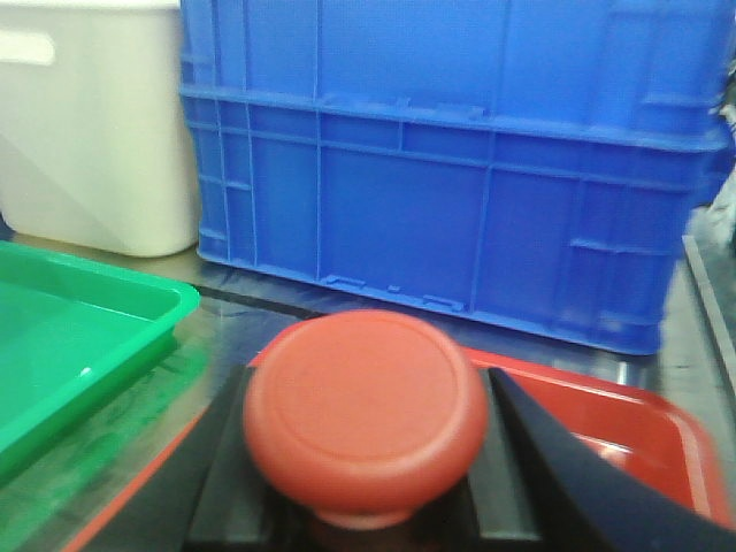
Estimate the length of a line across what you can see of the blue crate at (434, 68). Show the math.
True size ≈ 39.9 cm
Edge pixels: (183, 68), (725, 68)
Size in the image = 725 − 183 = 542 px
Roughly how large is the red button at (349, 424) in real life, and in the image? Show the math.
True size ≈ 3.9 cm
Edge pixels: (271, 481), (458, 348)
Size in the image = √((458 − 271)² + (481 − 348)²) = 229 px
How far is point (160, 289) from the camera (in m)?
0.444
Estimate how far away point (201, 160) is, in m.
0.510
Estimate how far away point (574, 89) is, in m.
0.376
